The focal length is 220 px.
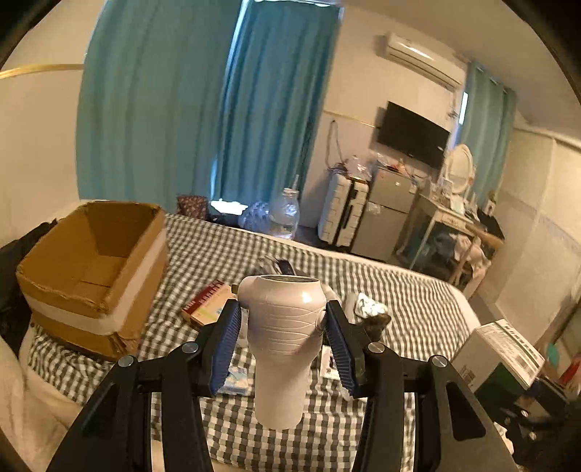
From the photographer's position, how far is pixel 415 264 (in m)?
1.791

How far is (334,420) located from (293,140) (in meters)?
2.086

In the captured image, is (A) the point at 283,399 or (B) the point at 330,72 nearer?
(A) the point at 283,399

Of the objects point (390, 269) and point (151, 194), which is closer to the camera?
point (390, 269)

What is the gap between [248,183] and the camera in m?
2.168

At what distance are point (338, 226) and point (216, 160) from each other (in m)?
1.337

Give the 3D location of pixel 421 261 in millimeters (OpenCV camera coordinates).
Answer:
(1275, 127, 1746)

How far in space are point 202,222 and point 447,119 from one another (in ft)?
7.736

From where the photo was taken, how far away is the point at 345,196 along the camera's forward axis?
1.650 metres

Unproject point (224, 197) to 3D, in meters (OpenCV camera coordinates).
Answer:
(-0.604, -0.531, 2.264)

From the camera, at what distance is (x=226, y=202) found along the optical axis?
227.8 cm

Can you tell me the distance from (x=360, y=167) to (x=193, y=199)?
1.402 m

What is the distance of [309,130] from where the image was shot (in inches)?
72.41

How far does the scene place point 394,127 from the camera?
1591 mm

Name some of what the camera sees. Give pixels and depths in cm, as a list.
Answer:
- white plastic hairdryer-shaped gadget (281,338): 9.9 cm
- grey checked bedspread (399,291): 52.1 cm

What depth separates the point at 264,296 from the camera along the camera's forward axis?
0.105m

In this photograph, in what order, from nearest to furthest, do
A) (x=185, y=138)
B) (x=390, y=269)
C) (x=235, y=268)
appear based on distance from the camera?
(x=235, y=268)
(x=390, y=269)
(x=185, y=138)

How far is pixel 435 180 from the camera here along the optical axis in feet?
5.687
